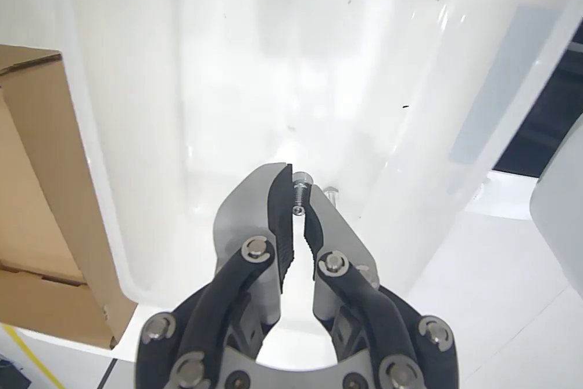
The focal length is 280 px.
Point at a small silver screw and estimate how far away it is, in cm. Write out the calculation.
Pixel: (301, 179)
Opposite edges: (302, 172), (302, 215)
Apparent span = 215 - 172 = 43 px
Physical span ≈ 2.2 cm
Distance from the camera = focal length · physical span / apparent span = 280 · 2.2 / 43 = 14.3 cm
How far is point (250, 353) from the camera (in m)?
0.085
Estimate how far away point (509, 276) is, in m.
1.240
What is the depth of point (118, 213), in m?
0.173
